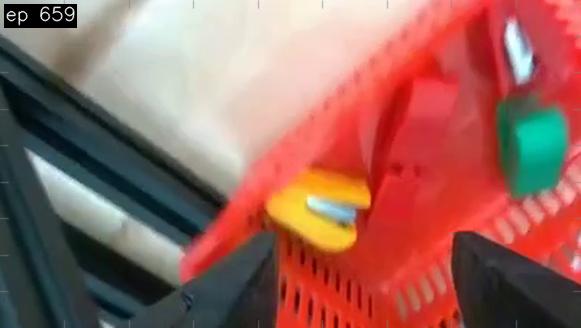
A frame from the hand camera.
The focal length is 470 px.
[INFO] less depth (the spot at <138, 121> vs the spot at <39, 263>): The spot at <39, 263>
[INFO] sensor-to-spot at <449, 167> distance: 0.192 m
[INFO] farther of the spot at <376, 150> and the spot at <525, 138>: The spot at <376, 150>
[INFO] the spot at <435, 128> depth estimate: 0.168 m
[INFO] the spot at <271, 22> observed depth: 0.167 m
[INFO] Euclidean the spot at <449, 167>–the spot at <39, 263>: 0.150 m
